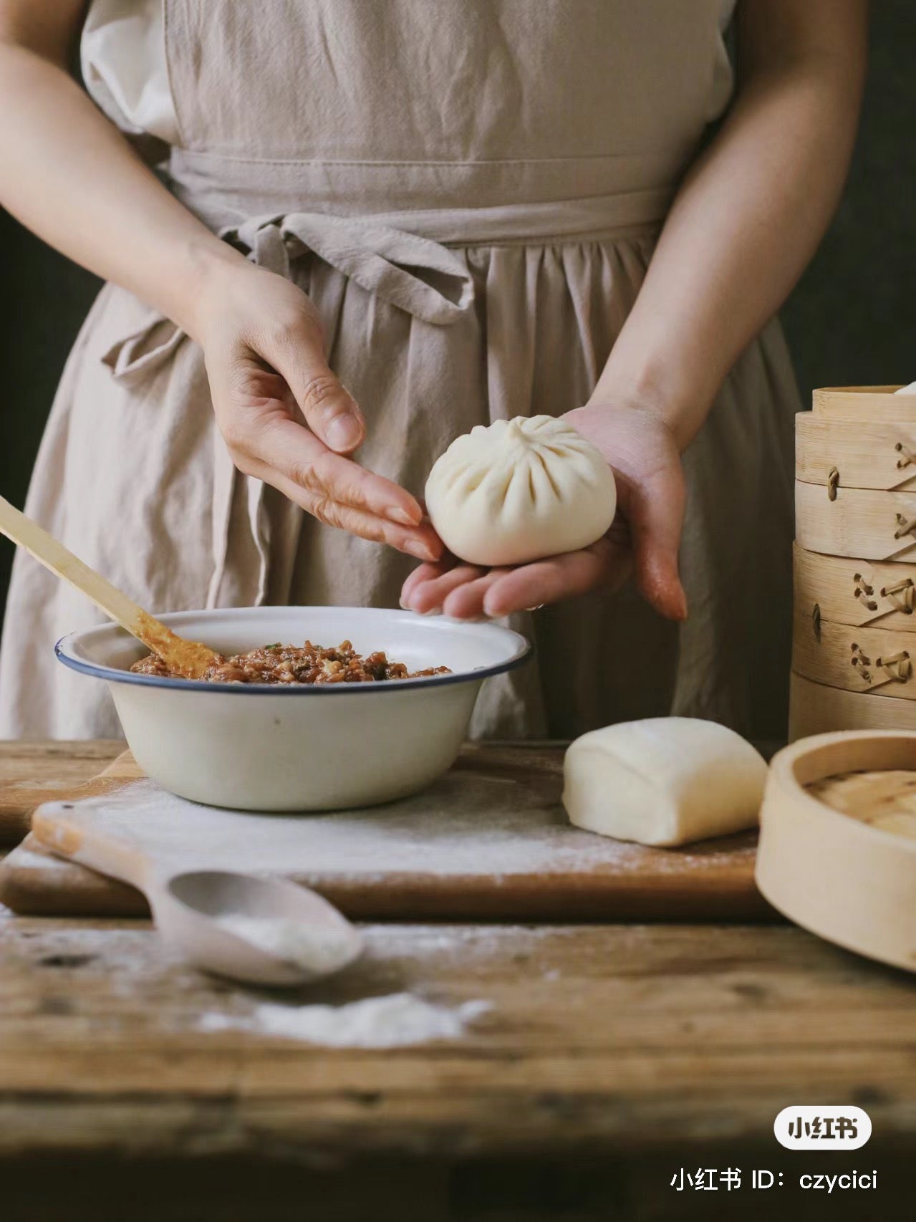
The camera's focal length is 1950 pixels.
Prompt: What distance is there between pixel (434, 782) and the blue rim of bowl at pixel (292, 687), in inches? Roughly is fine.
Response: A string stretched from pixel (434, 782) to the blue rim of bowl at pixel (292, 687) would measure 4 inches.

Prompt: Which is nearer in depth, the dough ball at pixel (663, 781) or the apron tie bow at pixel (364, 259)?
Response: Comparing the dough ball at pixel (663, 781) with the apron tie bow at pixel (364, 259), the nearer to the camera is the dough ball.

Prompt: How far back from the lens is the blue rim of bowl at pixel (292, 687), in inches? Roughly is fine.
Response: As far as I can tell, the blue rim of bowl at pixel (292, 687) is 32 inches from the camera.

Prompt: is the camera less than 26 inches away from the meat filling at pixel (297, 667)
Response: No

